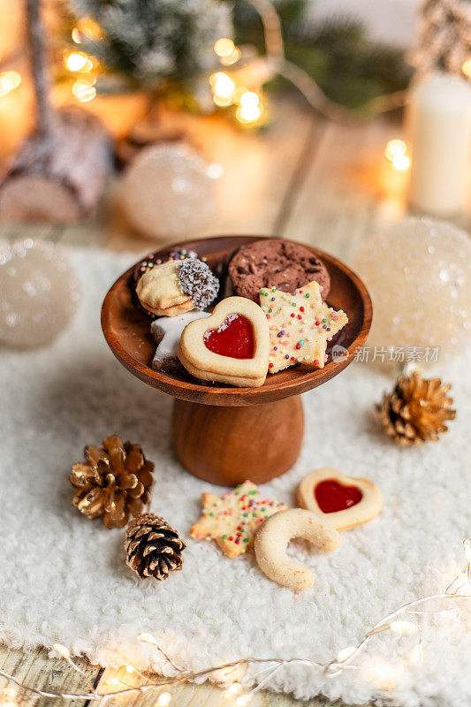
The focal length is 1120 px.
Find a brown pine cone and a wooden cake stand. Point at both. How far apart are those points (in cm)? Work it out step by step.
Brown pine cone: at (112, 482), depth ≈ 67.7 cm
Wooden cake stand: at (229, 411), depth ≈ 68.4 cm
Gap across the image ≈ 8.2 cm
Depth gap = 68.4 - 67.7 = 0.7 cm
Straight-line distance = sqrt(gap across the image^2 + depth gap^2) = sqrt(8.2^2 + 0.7^2) = 8.2 cm
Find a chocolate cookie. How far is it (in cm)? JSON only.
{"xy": [276, 268], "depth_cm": 68.8}
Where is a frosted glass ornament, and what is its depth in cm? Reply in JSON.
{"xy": [170, 191], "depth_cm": 93.8}
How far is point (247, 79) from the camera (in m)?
1.145
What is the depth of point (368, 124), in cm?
121.0
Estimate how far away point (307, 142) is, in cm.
118.1
